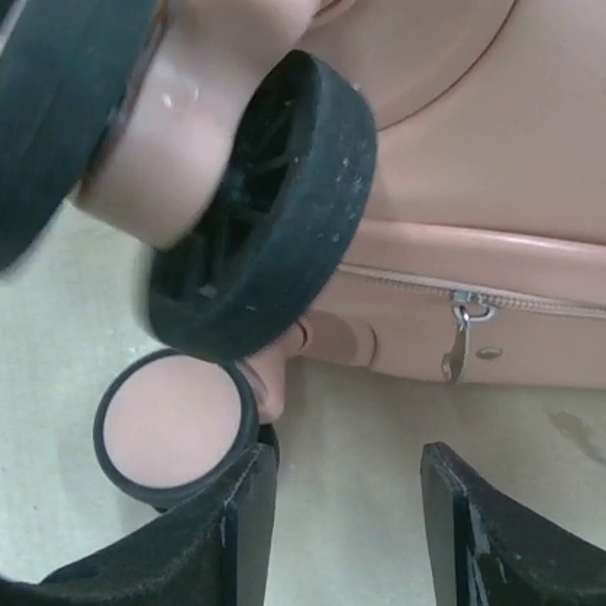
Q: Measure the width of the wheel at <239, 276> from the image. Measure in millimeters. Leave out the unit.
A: 22
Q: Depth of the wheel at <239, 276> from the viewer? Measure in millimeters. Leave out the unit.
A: 92
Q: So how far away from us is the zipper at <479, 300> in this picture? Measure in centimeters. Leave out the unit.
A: 16.8
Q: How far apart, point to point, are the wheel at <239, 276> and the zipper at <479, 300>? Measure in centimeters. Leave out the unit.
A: 9.1
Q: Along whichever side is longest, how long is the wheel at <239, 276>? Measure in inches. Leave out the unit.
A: 1.9
